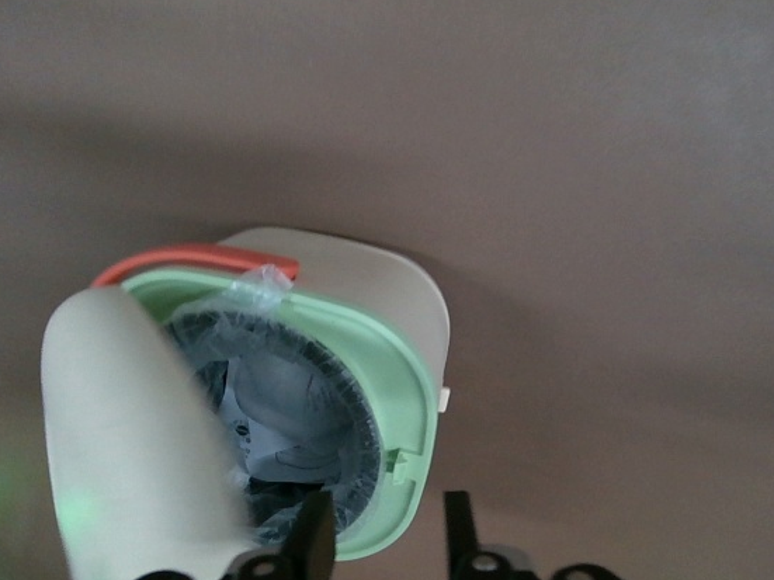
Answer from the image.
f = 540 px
> How far must the arm move sideways so the gripper is aligned with the raised lid at pixel (132, 447)?
left: 106 mm
> Measured only along the gripper's pointing direction, how far away from the fingertips is the raised lid at pixel (132, 447)?
around 55 mm
